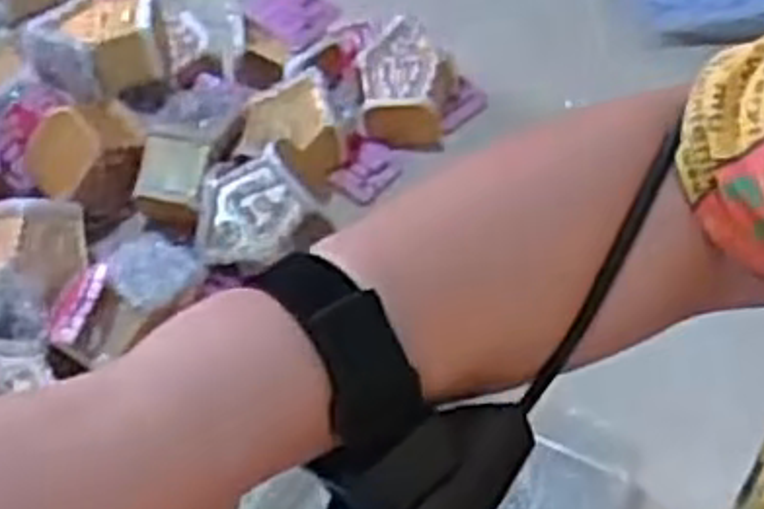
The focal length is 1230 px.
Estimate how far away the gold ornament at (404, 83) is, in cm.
83.5
